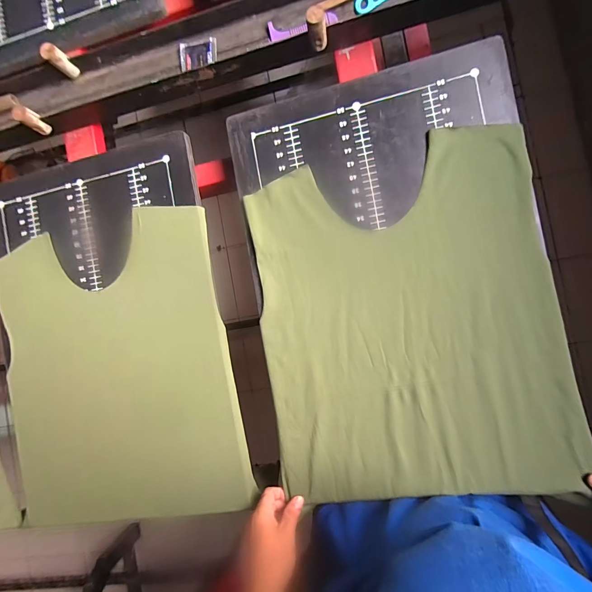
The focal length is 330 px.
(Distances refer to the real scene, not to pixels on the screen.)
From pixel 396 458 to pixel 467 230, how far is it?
32.9cm

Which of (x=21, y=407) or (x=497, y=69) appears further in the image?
(x=21, y=407)

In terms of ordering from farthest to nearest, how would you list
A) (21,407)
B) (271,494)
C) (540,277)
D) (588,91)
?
(588,91) → (21,407) → (271,494) → (540,277)

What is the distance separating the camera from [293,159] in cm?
49.3

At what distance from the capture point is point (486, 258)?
0.438 meters

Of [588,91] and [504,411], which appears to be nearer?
[504,411]

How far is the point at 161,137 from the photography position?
524mm

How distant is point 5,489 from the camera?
59.1 centimetres

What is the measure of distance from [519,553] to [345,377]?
25.5 cm

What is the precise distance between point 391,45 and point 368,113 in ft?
0.664

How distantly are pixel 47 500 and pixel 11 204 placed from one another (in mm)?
514

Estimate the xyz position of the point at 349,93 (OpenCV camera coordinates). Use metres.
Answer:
(0.077, -0.290, 0.474)

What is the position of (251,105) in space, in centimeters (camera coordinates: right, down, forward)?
(-17.7, -75.0, 130.6)

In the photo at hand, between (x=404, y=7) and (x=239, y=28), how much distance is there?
0.795ft

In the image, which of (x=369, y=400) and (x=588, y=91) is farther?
(x=588, y=91)

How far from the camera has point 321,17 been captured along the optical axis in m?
0.426

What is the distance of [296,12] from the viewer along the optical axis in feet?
1.597

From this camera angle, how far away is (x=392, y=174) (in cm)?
46.5

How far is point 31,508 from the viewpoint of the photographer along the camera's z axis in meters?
0.563

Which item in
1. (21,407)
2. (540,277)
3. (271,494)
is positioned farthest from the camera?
(21,407)

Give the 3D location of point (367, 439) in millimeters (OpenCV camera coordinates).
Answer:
(102, 205, 474)

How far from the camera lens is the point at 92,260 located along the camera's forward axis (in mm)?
553

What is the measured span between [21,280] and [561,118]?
1626mm
